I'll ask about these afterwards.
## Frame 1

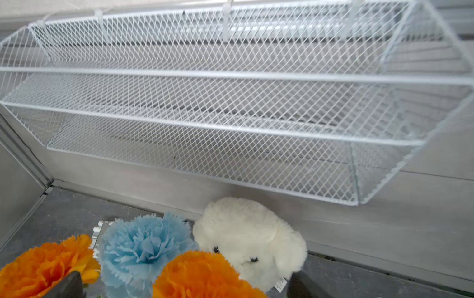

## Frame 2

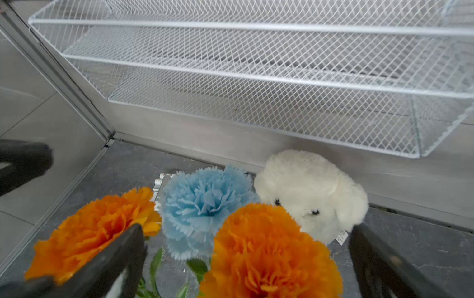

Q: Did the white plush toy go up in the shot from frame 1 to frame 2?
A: Yes.
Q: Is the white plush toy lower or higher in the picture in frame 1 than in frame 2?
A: Lower.
